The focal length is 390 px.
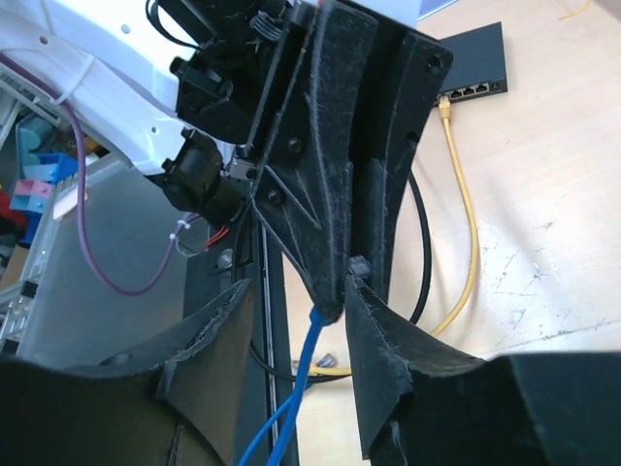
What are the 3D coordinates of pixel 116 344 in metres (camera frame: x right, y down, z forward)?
(-0.279, 0.155, 0.544)

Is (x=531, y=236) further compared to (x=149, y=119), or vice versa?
(x=149, y=119)

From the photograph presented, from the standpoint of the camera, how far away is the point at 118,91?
0.389m

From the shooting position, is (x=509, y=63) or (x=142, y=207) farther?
(x=142, y=207)

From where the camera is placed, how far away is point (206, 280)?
52.8 cm

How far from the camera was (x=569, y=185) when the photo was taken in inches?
14.52

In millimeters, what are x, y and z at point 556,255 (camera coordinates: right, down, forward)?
(222, 18, 346)

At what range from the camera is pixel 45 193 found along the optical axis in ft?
4.970

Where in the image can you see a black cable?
(426,262)

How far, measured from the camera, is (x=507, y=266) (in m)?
0.361

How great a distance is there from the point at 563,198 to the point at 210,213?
1.348ft

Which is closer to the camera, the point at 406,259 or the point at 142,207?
the point at 406,259

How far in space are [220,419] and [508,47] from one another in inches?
21.91

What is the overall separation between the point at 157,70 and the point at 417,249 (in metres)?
0.295

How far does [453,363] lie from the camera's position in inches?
2.65

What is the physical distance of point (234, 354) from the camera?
103 mm

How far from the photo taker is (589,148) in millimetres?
377

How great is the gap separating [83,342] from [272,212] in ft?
1.755
